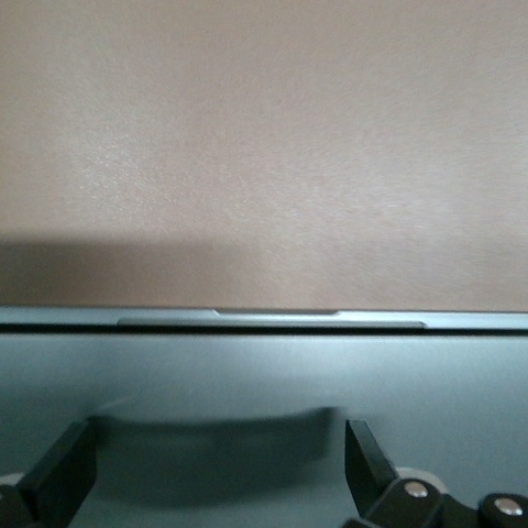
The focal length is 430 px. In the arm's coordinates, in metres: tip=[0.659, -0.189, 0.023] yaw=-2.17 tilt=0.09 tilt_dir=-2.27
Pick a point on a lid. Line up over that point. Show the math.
Lid: at (245, 385)
Where the gripper would land: (221, 429)
Gap right in the picture ≈ 0.010 m
Gap up in the picture ≈ 0.017 m
Picture right, in the arm's axes = (cos(yaw), sin(yaw)) = (cos(-2.17), sin(-2.17)) = (-0.564, -0.826)
Picture up, in the arm's axes = (-sin(yaw), cos(yaw)) = (0.826, -0.564)
Move = gap right × picture right + gap up × picture up = 0.010 × (-0.564, -0.826) + 0.017 × (0.826, -0.564) = (0.008, -0.018) m
Goal = tip + move = (0.659, -0.189) + (0.008, -0.018) = (0.667, -0.207) m
Length of the move = √(0.008² + (-0.018)²) = 0.01970 m
Lined up before moving (within 0.02 m)? 0.01970 < 0.02, so yes
